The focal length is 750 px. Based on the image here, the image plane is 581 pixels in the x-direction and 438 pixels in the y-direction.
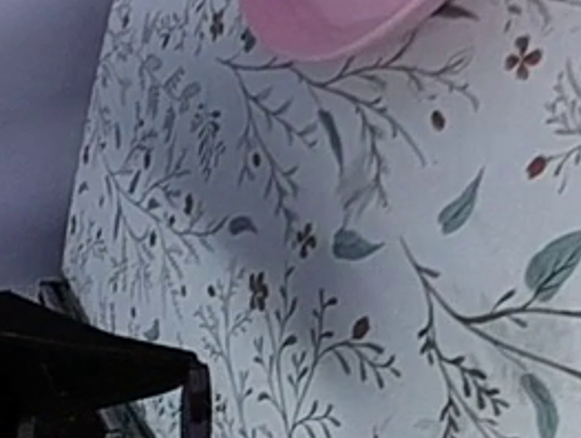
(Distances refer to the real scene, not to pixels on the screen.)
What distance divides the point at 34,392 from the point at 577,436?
0.599 feet

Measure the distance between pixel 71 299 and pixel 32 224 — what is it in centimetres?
11.2

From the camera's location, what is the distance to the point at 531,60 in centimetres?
22.2

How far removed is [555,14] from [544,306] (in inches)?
3.50

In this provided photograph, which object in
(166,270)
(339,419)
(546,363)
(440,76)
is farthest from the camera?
(166,270)

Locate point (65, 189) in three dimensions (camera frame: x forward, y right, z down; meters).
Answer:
(0.717, -0.221, -0.030)

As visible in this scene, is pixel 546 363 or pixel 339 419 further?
pixel 339 419

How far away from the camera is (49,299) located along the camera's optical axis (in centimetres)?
70.2

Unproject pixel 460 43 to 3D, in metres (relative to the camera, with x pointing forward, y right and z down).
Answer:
(0.251, 0.058, -0.061)

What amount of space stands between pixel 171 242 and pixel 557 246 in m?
0.283

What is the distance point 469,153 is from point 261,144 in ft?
0.462

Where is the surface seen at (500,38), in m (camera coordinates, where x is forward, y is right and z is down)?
(0.236, 0.068, -0.059)

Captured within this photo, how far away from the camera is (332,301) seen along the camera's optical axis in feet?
0.993

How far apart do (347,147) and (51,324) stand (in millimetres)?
134

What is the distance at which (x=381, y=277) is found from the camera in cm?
27.8

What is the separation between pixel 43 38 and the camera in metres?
0.656

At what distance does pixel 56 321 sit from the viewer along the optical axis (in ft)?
0.845

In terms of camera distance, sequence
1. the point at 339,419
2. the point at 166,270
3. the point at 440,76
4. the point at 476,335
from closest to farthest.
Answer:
the point at 476,335 < the point at 440,76 < the point at 339,419 < the point at 166,270

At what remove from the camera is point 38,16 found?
2.122 ft

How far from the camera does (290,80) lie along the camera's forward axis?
13.61 inches

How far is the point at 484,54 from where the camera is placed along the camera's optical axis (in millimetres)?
241

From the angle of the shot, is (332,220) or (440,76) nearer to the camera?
(440,76)
